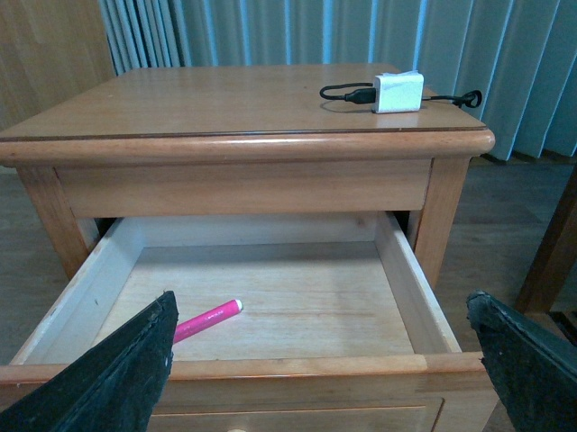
Need depth of the open drawer at (271,367) from the camera. A rough figure will do.
Answer: 23 cm
Let me know the depth of the spot at pixel (342,297). A rough figure will do.
Answer: 43 cm
Given the spot at pixel (257,400) and the spot at pixel (478,14), return the one farther from the camera.
Answer: the spot at pixel (478,14)
Please compare the spot at pixel (230,132) and the spot at pixel (249,418) and say which is nearer to the camera.
Answer: the spot at pixel (249,418)
Along the viewing direction, how far away is the spot at pixel (389,56)? A rough figure will do.
Answer: 135 cm
Can you tell how far the spot at pixel (4,320) is from the camera? A rough figure will do.
Answer: 82 cm
